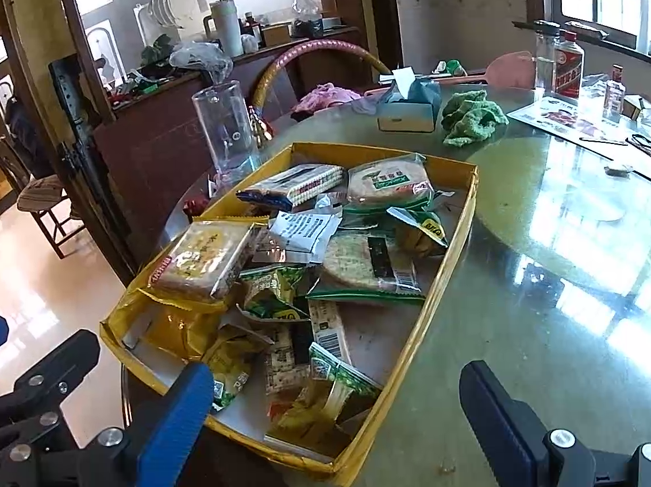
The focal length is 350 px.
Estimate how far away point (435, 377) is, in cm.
25.4
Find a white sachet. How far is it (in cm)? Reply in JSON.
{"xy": [303, 230], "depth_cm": 27.0}
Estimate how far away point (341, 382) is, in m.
0.18
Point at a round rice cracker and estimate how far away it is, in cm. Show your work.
Position in the image: (384, 183)
Edges: (347, 187), (429, 179)
Span in pixels = √((429 − 347)² + (187 − 179)²) = 82 px
Actual span ≈ 7.6 cm
Depth = focal length × actual span / span in pixels = 350 × 7.6 / 82 = 32.4 cm
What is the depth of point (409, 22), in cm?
159.6
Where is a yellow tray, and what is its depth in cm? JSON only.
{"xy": [458, 232], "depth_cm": 26.5}
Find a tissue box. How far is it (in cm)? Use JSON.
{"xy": [408, 103], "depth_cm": 46.5}
